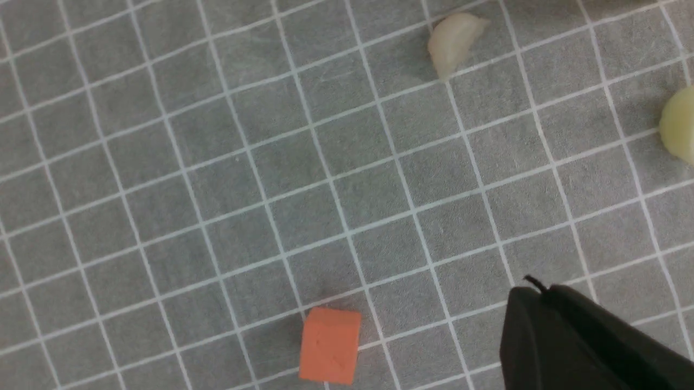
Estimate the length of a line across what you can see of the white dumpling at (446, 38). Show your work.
Physical size ≈ 3.0 cm
Edge pixels: (432, 29), (470, 53)
Size in pixels = √((470 - 432)² + (53 - 29)²) = 45 px
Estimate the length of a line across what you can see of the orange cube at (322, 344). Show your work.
Physical size ≈ 3.6 cm
Edge pixels: (301, 342), (358, 348)
Size in pixels = √((358 - 301)² + (348 - 342)²) = 57 px
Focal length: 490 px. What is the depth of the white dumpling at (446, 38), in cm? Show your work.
Depth = focal length · physical size / size in pixels = 490 · 3.0 / 45 = 32.7 cm
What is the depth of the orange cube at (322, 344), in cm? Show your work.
Depth = focal length · physical size / size in pixels = 490 · 3.6 / 57 = 30.9 cm
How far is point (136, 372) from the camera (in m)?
0.357
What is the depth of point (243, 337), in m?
0.349
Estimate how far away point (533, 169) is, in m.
0.329
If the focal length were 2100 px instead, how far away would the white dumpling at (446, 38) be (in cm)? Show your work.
Depth = focal length · physical size / size in pixels = 2100 · 3.0 / 45 = 140.0 cm
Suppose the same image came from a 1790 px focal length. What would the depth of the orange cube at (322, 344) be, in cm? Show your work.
Depth = focal length · physical size / size in pixels = 1790 · 3.6 / 57 = 113.1 cm
